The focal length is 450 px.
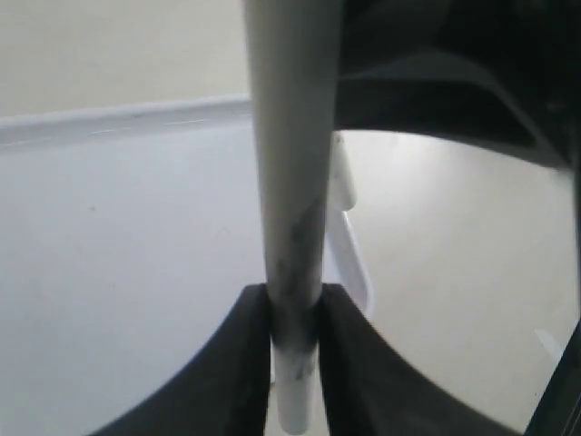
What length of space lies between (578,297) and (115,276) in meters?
0.480

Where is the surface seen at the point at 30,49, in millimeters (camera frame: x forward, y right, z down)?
(276, -158, -90)

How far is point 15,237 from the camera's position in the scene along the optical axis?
244 mm

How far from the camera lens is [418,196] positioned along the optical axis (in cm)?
41.0

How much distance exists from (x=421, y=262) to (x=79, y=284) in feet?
0.886

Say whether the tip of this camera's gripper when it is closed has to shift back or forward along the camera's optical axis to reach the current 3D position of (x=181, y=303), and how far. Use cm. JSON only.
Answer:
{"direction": "forward", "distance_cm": 15.8}

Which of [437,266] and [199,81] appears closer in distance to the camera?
[199,81]

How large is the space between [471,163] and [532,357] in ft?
0.635

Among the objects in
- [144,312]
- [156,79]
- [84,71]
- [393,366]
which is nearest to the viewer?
[393,366]

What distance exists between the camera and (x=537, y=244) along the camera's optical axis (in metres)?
0.480

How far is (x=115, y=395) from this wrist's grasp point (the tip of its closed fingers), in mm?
176

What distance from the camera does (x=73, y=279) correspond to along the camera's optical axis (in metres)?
0.252

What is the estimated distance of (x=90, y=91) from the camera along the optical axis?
0.943ft

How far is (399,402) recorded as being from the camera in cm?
6.6

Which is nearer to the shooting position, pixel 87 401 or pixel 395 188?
pixel 87 401

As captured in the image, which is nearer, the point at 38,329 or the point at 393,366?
the point at 393,366

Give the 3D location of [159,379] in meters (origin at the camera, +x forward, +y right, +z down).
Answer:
(0.260, -0.075, 0.105)

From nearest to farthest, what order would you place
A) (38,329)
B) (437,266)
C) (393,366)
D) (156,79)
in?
(393,366)
(38,329)
(156,79)
(437,266)

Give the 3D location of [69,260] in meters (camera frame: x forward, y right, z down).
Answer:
(0.254, -0.123, 0.035)

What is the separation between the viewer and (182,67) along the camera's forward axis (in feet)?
1.065

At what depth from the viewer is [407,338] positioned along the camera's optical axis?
360 mm

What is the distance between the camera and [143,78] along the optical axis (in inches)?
12.11

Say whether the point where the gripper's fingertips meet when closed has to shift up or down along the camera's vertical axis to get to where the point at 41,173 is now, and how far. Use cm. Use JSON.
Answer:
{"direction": "up", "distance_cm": 4.6}

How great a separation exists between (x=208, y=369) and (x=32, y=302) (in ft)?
0.672

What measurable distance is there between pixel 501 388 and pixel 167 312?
30.5cm

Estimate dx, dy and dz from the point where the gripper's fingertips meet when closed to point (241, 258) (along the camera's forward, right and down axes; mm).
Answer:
(186, -34, 10)

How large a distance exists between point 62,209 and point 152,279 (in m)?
0.065
